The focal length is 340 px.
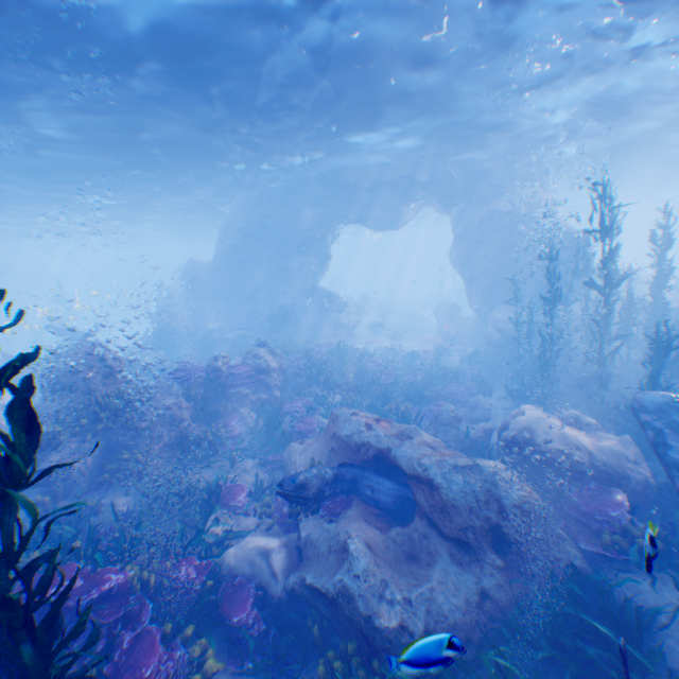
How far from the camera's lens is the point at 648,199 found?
145 feet

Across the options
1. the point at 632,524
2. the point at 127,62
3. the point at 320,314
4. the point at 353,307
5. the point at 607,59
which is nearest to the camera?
the point at 632,524

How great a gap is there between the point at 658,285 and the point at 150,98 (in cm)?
2123

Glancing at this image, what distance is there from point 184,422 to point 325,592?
726cm

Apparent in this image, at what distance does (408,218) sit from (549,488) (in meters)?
22.9

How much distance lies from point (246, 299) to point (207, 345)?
511cm

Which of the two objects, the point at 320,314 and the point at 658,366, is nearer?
the point at 658,366

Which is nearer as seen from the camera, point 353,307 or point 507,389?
point 507,389

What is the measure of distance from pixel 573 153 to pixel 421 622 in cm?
2742

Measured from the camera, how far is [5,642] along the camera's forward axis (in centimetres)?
289

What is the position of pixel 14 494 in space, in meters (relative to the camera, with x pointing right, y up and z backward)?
(-2.76, -1.32, -2.88)

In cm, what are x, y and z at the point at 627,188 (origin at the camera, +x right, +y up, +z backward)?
(2999, 1574, -3534)

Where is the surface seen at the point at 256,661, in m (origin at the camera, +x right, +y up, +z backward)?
(-1.51, -5.85, -6.17)

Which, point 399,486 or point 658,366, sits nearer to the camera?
point 399,486

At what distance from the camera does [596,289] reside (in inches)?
417

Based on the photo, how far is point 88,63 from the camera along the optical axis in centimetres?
1002

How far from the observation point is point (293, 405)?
1315cm

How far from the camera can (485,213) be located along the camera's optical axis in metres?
22.2

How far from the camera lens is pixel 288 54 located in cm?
1034

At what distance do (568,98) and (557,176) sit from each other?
53.0ft

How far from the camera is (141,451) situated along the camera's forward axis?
397 inches

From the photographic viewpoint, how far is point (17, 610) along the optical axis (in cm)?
302

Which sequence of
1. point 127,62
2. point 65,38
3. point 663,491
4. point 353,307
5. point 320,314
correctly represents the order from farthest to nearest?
point 353,307, point 320,314, point 127,62, point 65,38, point 663,491
